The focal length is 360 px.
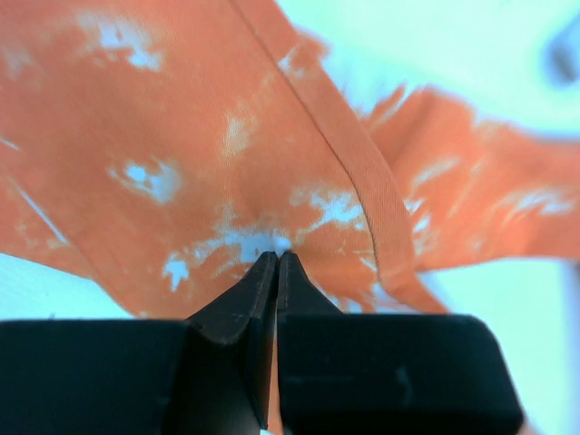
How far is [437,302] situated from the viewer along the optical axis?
165 mm

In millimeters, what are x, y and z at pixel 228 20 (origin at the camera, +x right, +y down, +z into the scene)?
(-22, -71, 128)

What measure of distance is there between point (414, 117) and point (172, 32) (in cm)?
9.8

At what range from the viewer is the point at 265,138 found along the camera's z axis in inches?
5.43

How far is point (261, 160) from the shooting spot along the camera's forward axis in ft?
0.457

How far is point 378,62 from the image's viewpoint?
136 millimetres

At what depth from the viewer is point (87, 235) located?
0.468 feet

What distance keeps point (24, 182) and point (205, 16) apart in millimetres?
92

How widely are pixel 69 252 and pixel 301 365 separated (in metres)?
0.143

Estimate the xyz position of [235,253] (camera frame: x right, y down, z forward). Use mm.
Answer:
(-23, 15, 150)

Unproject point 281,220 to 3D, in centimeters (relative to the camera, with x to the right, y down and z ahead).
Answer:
(-0.3, 0.1, 14.5)

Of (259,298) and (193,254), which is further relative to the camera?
(193,254)

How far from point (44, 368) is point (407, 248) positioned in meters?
0.143

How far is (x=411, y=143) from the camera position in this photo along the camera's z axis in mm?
145

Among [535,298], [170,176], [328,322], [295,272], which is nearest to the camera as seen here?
[328,322]

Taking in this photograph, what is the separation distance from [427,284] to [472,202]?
43mm

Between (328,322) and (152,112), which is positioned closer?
(328,322)

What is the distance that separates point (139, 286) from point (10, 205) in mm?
57

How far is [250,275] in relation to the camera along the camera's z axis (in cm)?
11.4

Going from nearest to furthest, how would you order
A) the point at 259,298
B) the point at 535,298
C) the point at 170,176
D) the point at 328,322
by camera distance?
the point at 328,322
the point at 259,298
the point at 170,176
the point at 535,298

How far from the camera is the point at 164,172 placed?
139mm

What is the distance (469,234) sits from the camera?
16.0 centimetres

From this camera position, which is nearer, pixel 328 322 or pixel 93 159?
pixel 328 322
